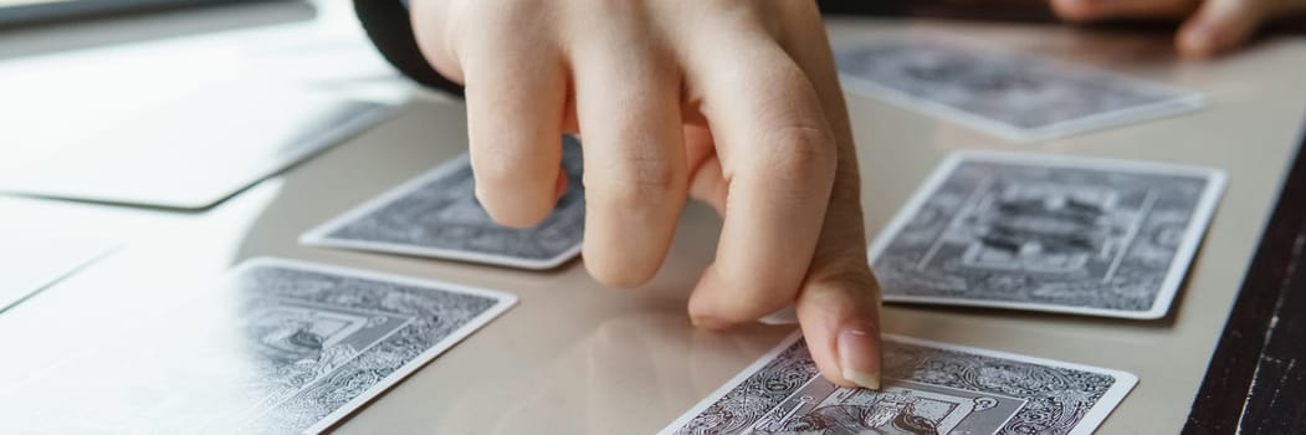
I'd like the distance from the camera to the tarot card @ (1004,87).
About 60.5 cm from the camera.
